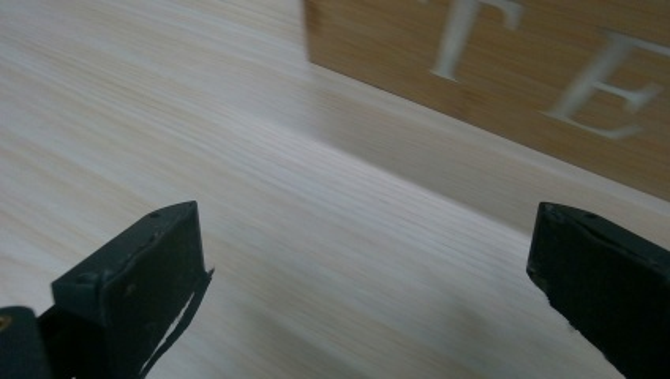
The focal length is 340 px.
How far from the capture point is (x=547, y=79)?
11.4 centimetres

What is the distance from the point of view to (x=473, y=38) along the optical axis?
0.378 feet

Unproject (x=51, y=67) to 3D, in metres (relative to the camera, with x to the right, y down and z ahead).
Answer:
(-0.140, -0.061, 0.169)

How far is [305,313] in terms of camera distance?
0.370 feet

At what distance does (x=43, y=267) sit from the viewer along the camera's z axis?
0.122 meters

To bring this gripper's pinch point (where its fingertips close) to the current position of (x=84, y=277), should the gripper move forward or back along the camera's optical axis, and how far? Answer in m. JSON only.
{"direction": "back", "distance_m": 0.058}

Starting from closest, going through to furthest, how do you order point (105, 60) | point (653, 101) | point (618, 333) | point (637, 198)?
point (618, 333) < point (653, 101) < point (637, 198) < point (105, 60)

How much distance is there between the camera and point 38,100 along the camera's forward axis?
159 mm

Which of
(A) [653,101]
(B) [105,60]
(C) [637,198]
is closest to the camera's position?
(A) [653,101]

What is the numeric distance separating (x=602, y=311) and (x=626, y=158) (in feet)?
0.270

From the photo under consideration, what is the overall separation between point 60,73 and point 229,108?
90 mm

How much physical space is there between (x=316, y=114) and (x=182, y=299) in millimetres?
98

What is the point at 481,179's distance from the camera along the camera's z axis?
13.4 centimetres

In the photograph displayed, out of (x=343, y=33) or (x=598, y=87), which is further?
(x=343, y=33)

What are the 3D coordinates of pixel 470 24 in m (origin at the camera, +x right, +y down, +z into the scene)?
(0.045, -0.054, 0.112)

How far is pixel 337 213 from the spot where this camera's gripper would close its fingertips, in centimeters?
1.8

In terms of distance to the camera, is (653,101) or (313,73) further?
(313,73)

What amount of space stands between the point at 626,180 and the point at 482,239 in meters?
0.061

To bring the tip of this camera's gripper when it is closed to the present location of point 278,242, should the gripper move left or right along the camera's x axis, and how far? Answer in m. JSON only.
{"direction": "left", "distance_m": 0.029}

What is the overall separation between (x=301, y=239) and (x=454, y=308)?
2.24 inches

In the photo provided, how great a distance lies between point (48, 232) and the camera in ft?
0.420

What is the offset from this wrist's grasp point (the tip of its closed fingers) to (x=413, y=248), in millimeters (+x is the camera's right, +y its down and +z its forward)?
(19, 15, 9)

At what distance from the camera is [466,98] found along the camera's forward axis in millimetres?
136

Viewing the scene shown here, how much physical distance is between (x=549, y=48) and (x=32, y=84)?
21.9 cm

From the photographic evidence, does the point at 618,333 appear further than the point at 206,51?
No

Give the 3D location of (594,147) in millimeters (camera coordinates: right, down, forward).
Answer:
(95, -15, 125)

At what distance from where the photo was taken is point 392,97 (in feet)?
0.505
